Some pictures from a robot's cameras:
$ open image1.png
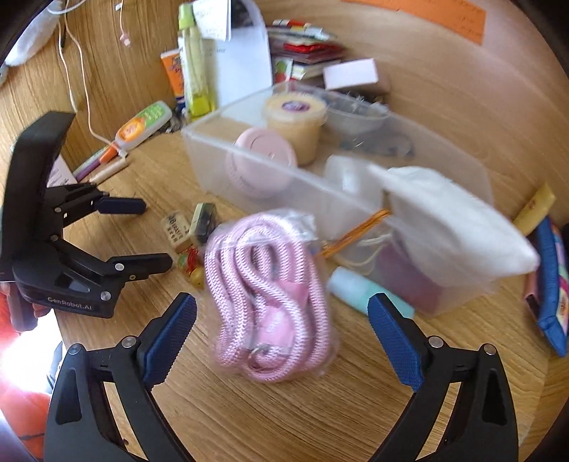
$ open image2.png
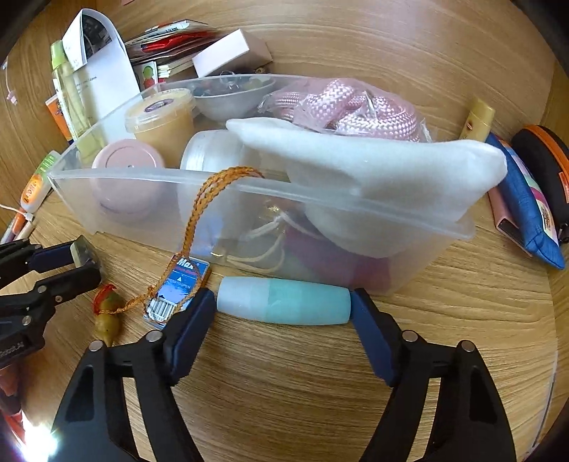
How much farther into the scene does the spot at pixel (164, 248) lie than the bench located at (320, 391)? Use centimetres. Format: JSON {"answer_cm": 4.5}
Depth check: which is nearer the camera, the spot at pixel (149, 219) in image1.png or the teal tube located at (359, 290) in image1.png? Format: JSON {"answer": "teal tube located at (359, 290) in image1.png"}
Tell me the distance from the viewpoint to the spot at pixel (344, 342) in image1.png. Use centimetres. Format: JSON {"answer_cm": 13.7}
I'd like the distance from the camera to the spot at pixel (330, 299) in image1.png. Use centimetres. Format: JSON {"answer_cm": 15.6}
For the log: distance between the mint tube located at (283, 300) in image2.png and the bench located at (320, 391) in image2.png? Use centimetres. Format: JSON {"answer_cm": 5.3}
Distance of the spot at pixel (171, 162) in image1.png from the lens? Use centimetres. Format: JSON {"answer_cm": 25.7}
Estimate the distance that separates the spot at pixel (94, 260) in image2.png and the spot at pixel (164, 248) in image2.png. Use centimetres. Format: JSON {"answer_cm": 6.0}
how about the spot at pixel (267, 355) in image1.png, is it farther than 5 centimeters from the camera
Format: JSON {"answer": true}
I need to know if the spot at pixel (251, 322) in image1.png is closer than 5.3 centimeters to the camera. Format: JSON {"answer": false}
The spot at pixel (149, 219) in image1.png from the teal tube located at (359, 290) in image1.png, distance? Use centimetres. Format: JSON {"answer_cm": 21.0}
